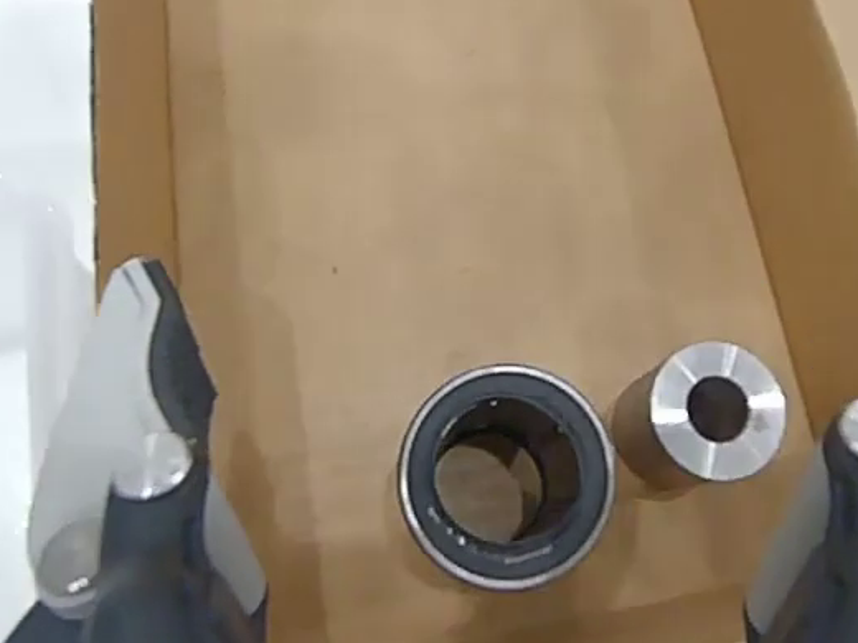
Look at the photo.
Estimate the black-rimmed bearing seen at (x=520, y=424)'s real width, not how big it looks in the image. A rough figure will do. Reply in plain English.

The breadth of the black-rimmed bearing seen at (x=520, y=424) is about 0.05 m.

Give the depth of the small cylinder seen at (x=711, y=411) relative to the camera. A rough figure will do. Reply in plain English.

The small cylinder seen at (x=711, y=411) has a depth from the camera of 0.23 m.

